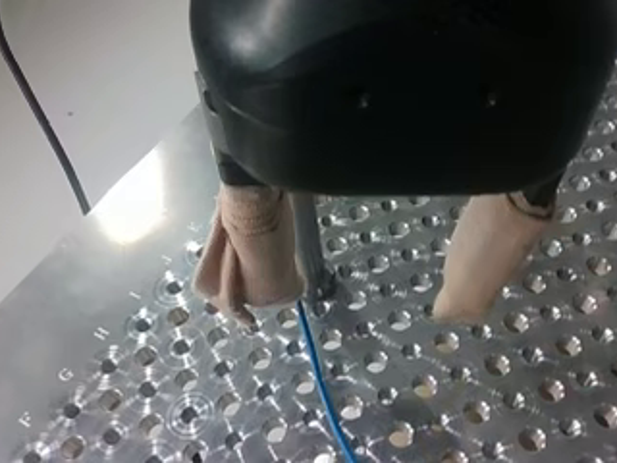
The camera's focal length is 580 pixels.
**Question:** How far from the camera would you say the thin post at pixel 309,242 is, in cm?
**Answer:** 21.6 cm

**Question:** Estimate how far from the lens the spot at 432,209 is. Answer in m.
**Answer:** 0.259 m

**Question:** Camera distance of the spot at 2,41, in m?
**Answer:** 0.315 m

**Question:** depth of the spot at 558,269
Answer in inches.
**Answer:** 9.2 in

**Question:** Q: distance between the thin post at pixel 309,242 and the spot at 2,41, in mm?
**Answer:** 212 mm

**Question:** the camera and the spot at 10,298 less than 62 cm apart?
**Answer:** Yes

